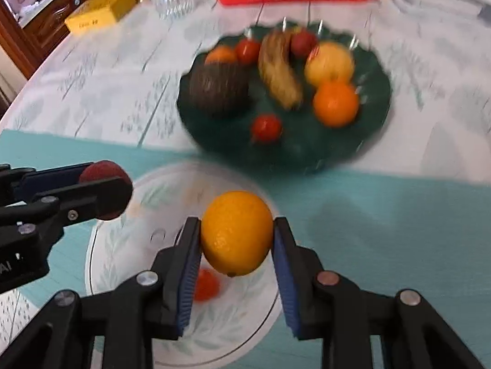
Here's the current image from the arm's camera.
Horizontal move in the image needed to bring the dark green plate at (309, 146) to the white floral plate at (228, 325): left.
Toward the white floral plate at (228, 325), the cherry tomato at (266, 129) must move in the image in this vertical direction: down.
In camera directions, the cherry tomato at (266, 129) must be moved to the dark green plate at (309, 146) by 0.042 metres to the right, 0.015 metres down and 0.001 metres forward.
